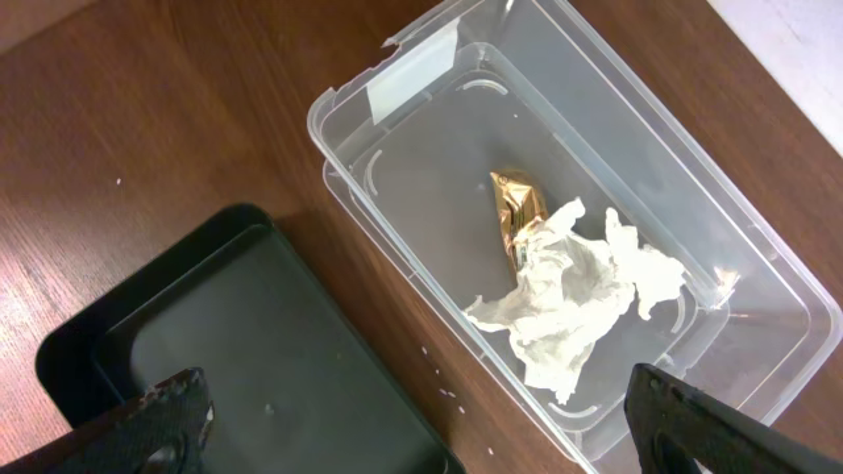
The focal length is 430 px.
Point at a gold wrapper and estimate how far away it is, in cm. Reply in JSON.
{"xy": [519, 199], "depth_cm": 33.3}
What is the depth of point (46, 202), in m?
0.340
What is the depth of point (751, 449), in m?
0.061
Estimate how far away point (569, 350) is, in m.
0.305
